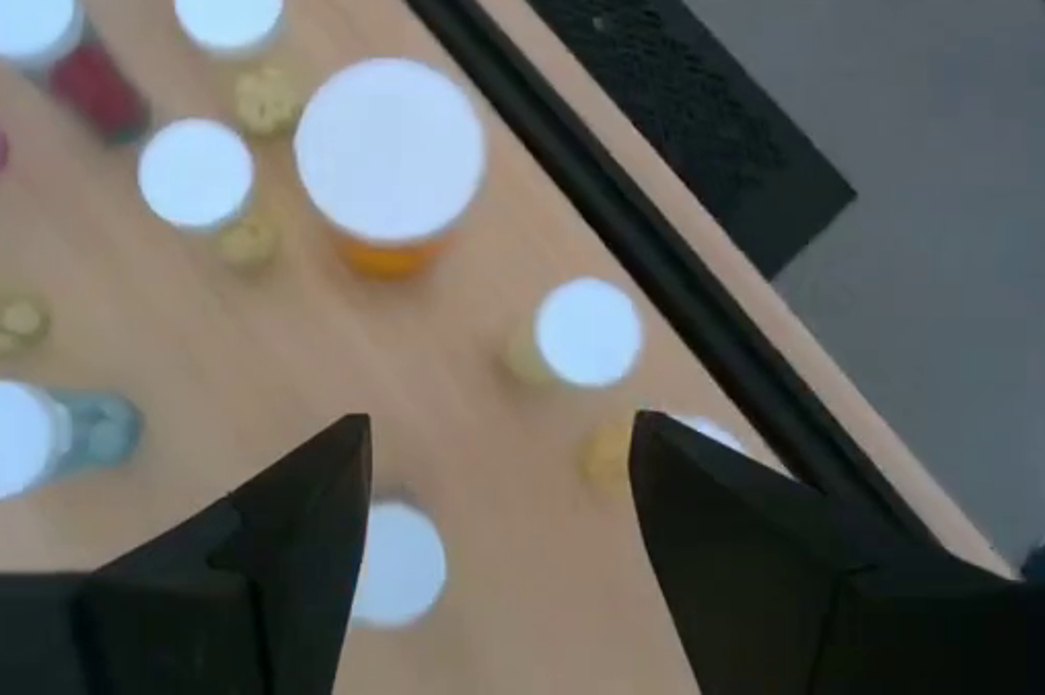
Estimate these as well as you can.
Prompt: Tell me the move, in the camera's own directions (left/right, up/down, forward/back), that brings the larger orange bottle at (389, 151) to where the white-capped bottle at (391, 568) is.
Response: 1 millimetre to the right, then 96 millimetres down, then 8 millimetres back

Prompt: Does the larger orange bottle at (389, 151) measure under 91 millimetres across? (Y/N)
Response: Y

